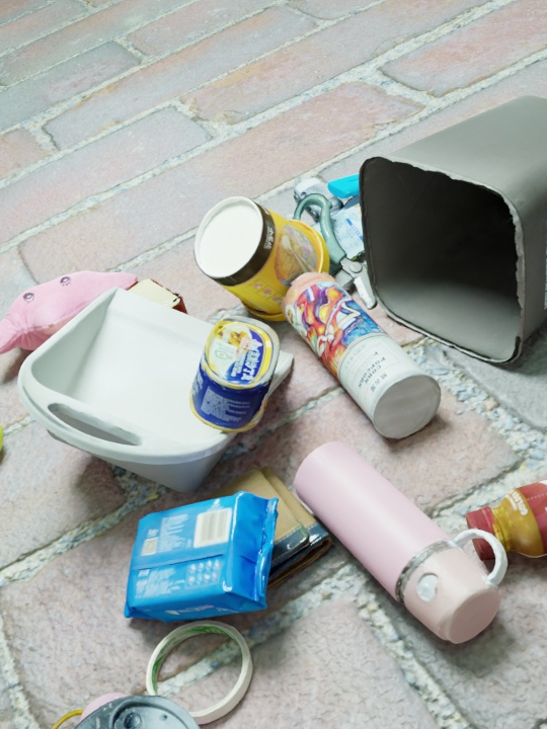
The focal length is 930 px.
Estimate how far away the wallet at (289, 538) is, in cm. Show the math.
Opposite edges: (251, 470), (305, 568)
True size ≈ 10.0 cm
Apparent size = √((305 − 251)² + (568 − 470)²) = 112 px
Depth = focal length × true size ÷ apparent size = 930 × 10.0 ÷ 112 = 83.0 cm
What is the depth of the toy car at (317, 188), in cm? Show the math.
Opposite edges: (303, 178), (335, 213)
True size ≈ 6.2 cm
Apparent size = √((335 − 303)² + (213 − 178)²) = 47 px
Depth = focal length × true size ÷ apparent size = 930 × 6.2 ÷ 47 = 122.7 cm
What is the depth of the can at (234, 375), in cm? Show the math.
Opposite edges: (234, 320), (234, 432)
True size ≈ 10.6 cm
Apparent size = 432 − 320 = 112 px
Depth = focal length × true size ÷ apparent size = 930 × 10.6 ÷ 112 = 88.0 cm
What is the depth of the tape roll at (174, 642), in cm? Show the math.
Opposite edges: (145, 672), (253, 672)
True size ≈ 8.6 cm
Apparent size = 253 − 145 = 108 px
Depth = focal length × true size ÷ apparent size = 930 × 8.6 ÷ 108 = 74.1 cm
